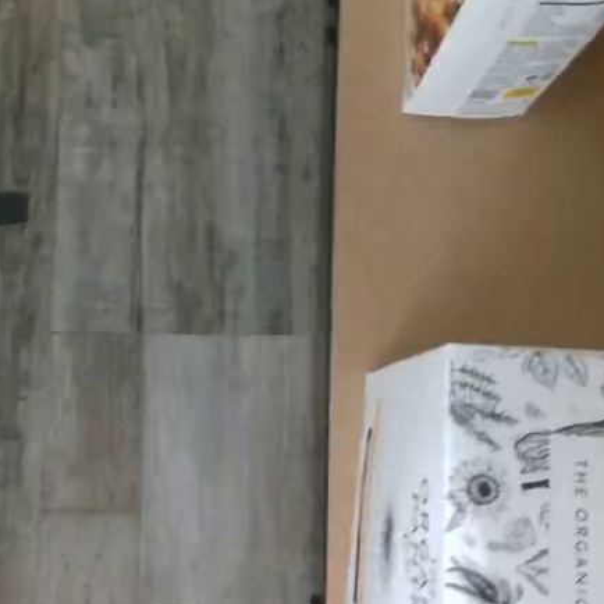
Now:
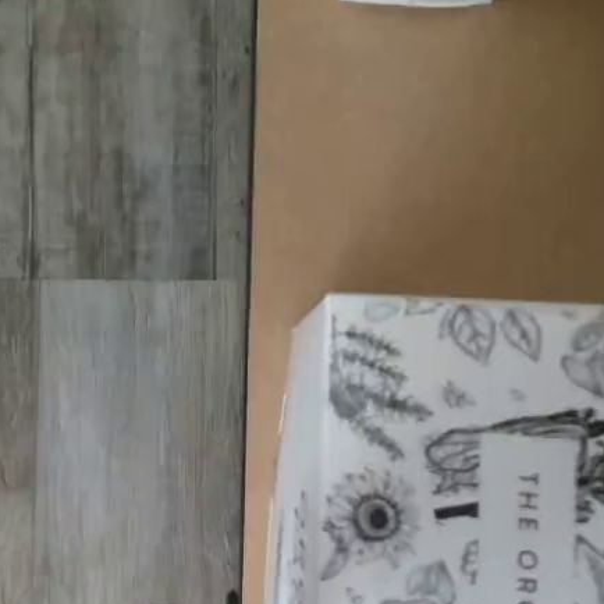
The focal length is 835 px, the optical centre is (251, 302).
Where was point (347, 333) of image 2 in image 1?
[460, 369]
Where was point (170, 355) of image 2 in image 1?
[253, 398]
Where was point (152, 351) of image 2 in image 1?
[238, 395]
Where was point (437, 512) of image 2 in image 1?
[523, 485]
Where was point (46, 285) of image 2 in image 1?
[150, 339]
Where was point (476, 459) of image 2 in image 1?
[547, 451]
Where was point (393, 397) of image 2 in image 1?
[492, 411]
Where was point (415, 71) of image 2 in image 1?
[463, 169]
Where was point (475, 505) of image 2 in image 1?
[547, 481]
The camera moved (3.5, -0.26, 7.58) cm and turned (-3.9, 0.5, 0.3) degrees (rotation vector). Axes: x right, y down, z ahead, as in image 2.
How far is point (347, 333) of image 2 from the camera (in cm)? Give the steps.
Match in image 1: (460, 369)
Lens distortion: small
Corrected for the turn = (460, 369) rotated by (3.9, -0.5, -0.3) degrees = (452, 311)
Parallax in x = 452 - 347 = 105 px
Pixels from centre = 452 - 251 = 201 px
Depth = (focal length · move right - pixels from centre · move ahead) / parallax = (835 · 3.5 - 201 · 7.58) / 105 = (2922.5 - 1523.58) / 105 = 1398.92 / 105 = 13.3 cm
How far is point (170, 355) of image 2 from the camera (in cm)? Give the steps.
Match in image 1: (253, 398)
Lens distortion: small
Corrected for the turn = (253, 398) rotated by (3.9, -0.5, -0.3) degrees = (246, 341)
Parallax in x = 246 - 170 = 76 px
Pixels from centre = 246 - 251 = -5 px
Depth = (focal length · move right - pixels from centre · move ahead) / parallax = (835 · 3.5 - (-5) · 7.58) / 76 = (2922.5 - (-37.9)) / 76 = 2960.4 / 76 = 39.0 cm
